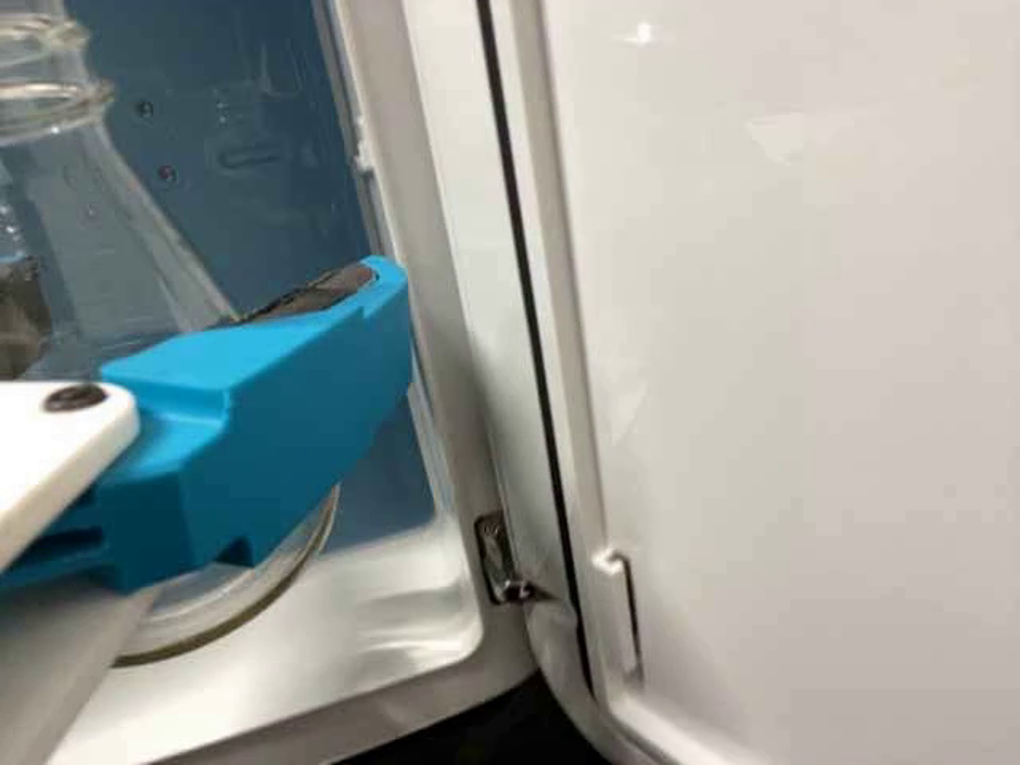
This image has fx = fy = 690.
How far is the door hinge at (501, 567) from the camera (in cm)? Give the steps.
True size ~ 2.9 cm
Opposite edges: (478, 518), (519, 602)
Size in the image = sqrt((519 - 478)**2 + (602 - 518)**2) = 93 px
Distance = focal length * true size / size in the image = 690 * 2.9 / 93 = 21.5 cm
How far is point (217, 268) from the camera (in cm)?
36.4
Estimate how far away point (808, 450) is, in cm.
12.5
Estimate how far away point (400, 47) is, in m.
0.167
